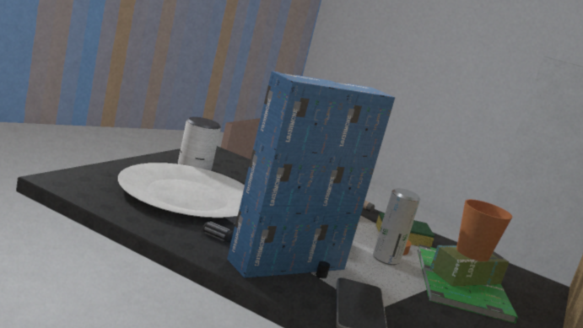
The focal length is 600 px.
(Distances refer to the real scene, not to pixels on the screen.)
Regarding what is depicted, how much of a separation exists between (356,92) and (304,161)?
129mm

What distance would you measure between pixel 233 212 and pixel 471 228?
0.43 metres

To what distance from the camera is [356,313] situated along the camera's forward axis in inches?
34.16

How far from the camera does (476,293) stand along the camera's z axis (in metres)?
1.03

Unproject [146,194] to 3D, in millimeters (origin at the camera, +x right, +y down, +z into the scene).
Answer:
(-264, 55, 1109)

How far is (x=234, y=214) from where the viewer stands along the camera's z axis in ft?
3.59

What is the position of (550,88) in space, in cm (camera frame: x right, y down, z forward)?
(104.4, -30.6, 237.4)

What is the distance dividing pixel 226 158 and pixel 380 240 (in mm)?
530

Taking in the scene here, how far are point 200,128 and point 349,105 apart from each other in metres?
0.47

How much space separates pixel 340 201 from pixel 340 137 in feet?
0.37

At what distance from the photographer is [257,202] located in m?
0.89

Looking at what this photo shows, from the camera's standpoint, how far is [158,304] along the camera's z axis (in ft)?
6.75

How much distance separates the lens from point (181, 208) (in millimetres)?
1087

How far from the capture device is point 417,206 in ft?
3.48

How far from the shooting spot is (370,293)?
94.1 centimetres

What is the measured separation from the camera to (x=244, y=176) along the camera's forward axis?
1.37 metres

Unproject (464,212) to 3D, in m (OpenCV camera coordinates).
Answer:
(0.305, 0.085, 1.045)

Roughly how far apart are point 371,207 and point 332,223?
39.1cm
